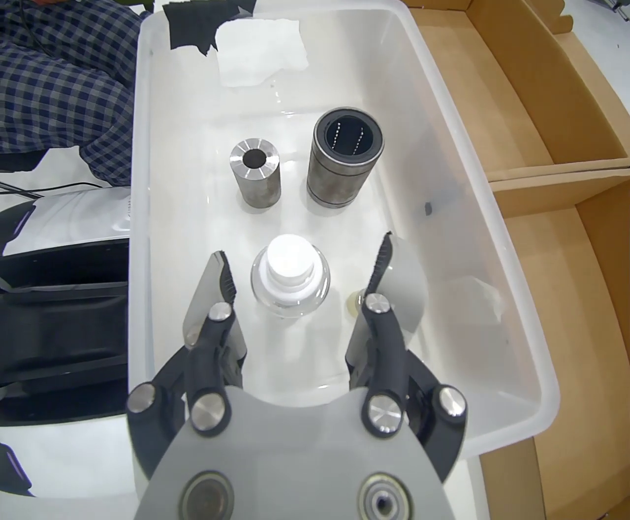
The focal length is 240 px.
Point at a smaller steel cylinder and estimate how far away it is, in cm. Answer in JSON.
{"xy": [257, 172], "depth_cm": 17.6}
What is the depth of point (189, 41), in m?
0.167
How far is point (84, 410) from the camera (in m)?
0.378
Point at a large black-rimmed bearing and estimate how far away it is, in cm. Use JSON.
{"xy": [343, 157], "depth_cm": 16.0}
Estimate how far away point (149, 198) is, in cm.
12.0
